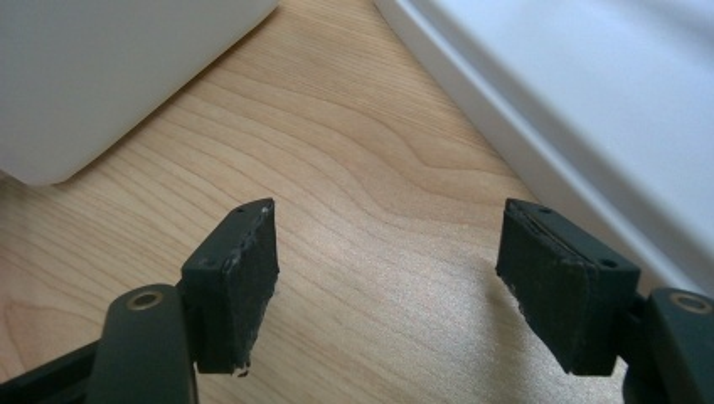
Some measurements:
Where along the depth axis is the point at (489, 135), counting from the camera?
0.140 m
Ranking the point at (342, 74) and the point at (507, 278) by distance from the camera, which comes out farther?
The point at (342, 74)
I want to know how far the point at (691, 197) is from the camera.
0.091 m
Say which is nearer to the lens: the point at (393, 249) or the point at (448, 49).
The point at (393, 249)
